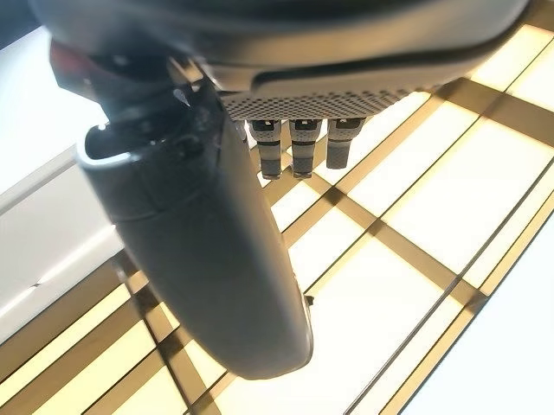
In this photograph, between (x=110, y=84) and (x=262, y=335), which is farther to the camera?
(x=262, y=335)

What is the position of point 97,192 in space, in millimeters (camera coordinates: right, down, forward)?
(-35, -5, 51)

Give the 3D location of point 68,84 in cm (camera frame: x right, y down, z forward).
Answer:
(-3.8, -2.4, 4.8)

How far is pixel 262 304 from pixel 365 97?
0.062 meters

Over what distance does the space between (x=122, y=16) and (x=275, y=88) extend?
0.029 metres

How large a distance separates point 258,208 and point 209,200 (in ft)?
0.046

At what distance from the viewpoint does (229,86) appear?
2.15 inches

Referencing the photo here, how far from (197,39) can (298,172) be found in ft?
0.469

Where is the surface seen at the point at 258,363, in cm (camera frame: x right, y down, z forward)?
(-0.6, 4.8, 8.5)

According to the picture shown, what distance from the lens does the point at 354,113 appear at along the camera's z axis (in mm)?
76

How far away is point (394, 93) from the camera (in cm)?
6.1

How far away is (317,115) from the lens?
79 mm

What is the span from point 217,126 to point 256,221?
23mm

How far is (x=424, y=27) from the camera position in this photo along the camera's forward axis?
0.045m

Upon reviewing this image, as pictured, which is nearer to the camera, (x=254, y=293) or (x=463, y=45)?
(x=463, y=45)

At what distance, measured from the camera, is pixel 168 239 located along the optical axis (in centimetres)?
5.4

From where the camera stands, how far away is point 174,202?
0.050 meters

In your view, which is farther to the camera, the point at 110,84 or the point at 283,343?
the point at 283,343

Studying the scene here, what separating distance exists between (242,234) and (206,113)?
27mm

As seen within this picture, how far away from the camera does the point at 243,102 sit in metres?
0.065

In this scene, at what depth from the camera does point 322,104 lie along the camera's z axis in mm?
70
